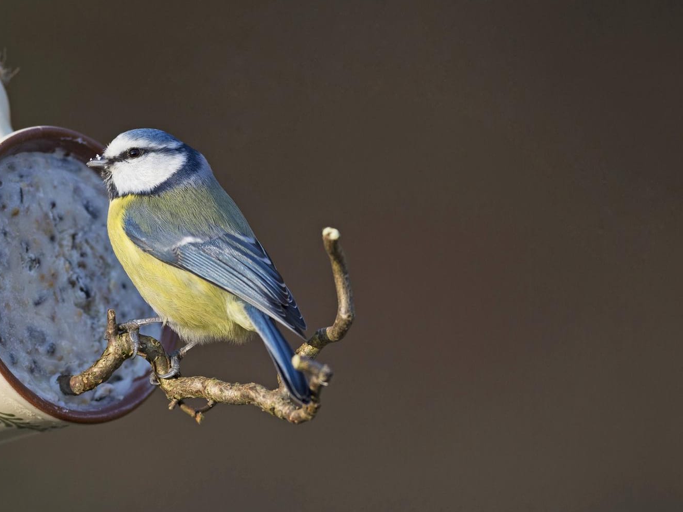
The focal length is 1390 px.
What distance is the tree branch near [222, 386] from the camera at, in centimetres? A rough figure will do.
approx. 39 centimetres
